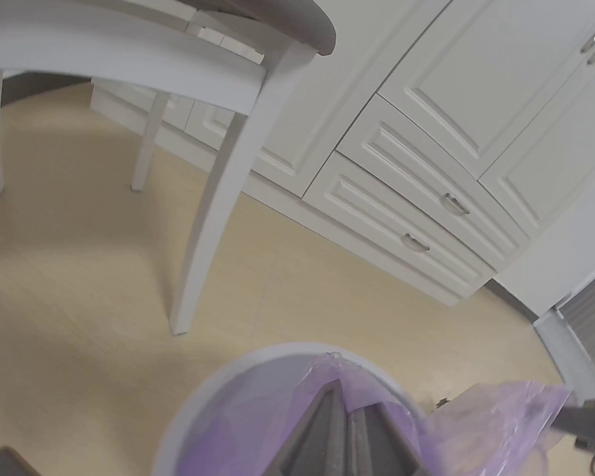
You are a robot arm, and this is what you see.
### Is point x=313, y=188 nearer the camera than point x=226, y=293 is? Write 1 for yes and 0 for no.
0

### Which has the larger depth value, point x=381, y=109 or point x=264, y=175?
point x=264, y=175

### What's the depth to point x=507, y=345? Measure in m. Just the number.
0.976

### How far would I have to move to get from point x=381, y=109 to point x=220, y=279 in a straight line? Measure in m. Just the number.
0.556

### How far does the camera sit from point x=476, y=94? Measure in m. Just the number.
0.500

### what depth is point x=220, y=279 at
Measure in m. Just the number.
0.505

